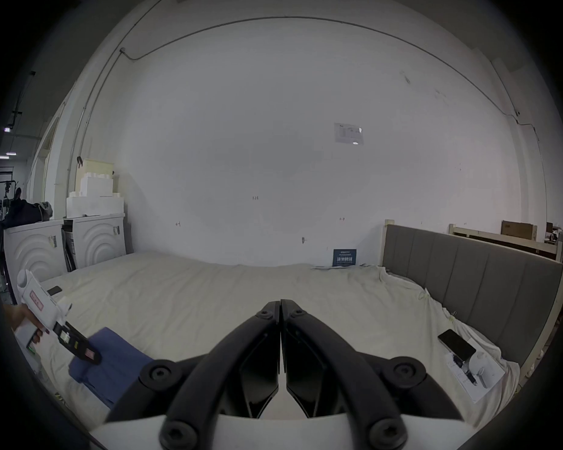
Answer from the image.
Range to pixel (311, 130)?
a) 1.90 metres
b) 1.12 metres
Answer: b) 1.12 metres
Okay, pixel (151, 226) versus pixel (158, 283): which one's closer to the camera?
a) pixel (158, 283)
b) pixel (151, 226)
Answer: a) pixel (158, 283)
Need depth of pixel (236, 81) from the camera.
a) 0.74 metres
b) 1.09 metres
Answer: b) 1.09 metres
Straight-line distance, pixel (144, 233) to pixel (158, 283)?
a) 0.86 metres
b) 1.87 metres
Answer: a) 0.86 metres
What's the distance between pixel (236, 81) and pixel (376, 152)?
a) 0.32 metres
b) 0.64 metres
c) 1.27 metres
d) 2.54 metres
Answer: c) 1.27 metres
